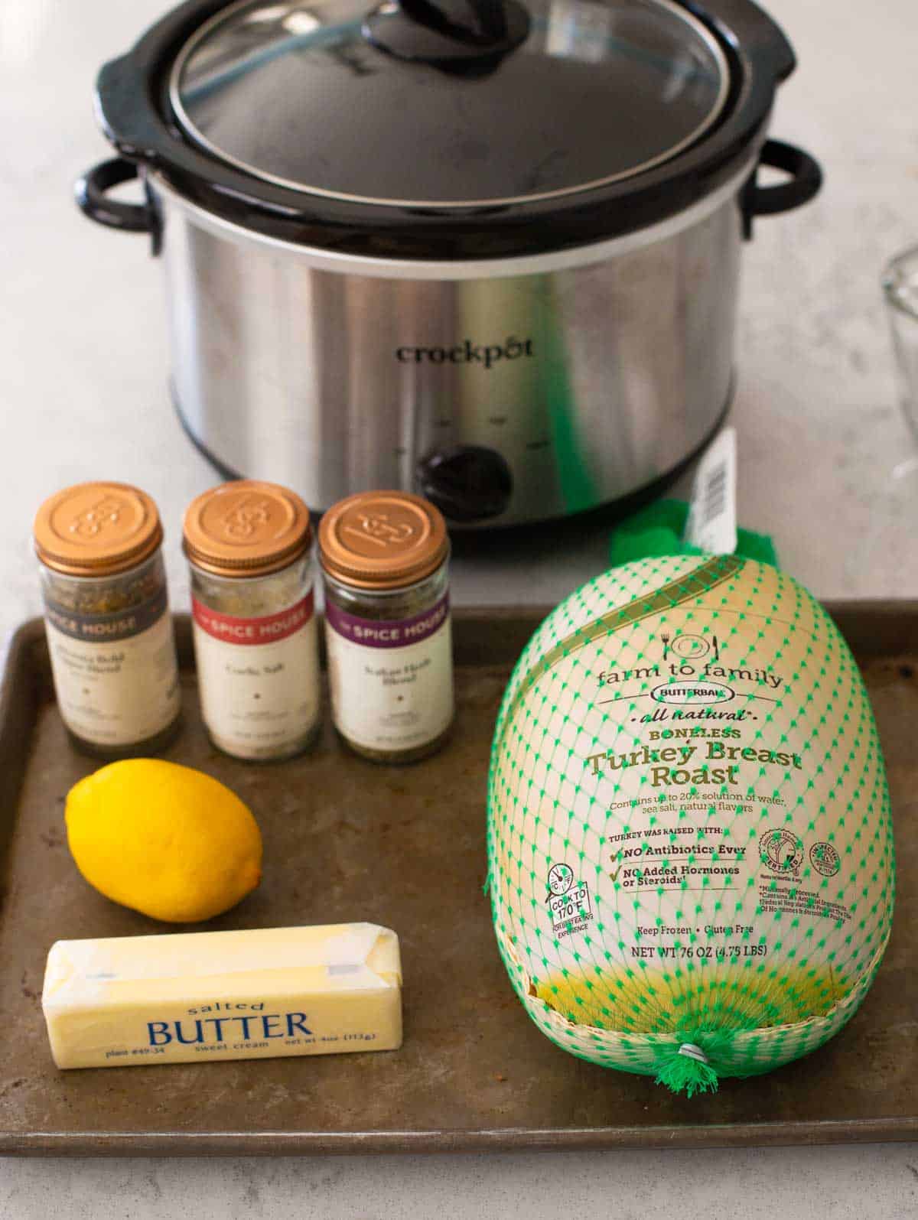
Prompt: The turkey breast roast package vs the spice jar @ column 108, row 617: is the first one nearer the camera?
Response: yes

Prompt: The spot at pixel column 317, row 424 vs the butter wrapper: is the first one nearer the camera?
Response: no

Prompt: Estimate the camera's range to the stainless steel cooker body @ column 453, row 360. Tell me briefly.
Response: Depth: 0.894m.

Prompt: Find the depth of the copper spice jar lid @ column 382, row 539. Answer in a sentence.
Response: I'd say 0.858m.

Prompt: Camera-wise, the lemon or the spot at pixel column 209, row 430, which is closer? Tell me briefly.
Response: Looks like the lemon.

